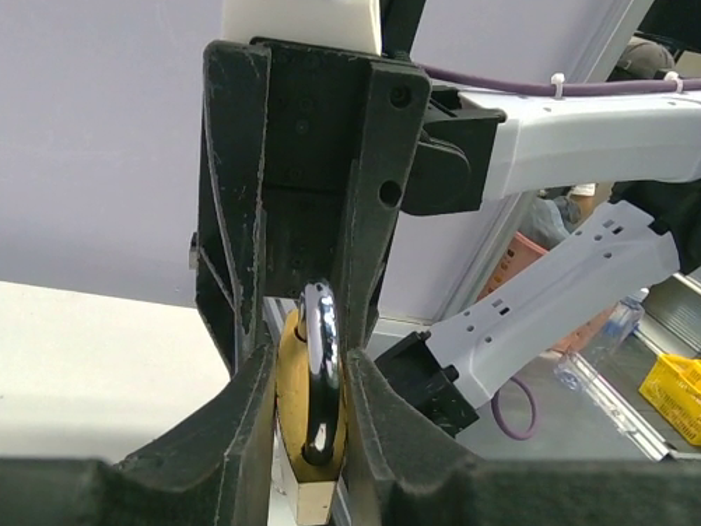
camera depth of point (x=616, y=76): 31 in.
camera depth of point (x=578, y=418): 30 in.
camera depth of point (x=637, y=416): 33 in.
camera depth of point (x=174, y=386): 20 in.
camera depth of point (x=676, y=21): 30 in.
camera depth of point (x=91, y=97): 22 in.
depth at point (x=67, y=10): 20 in.
est. distance point (x=676, y=21) to point (x=637, y=416): 22 in.
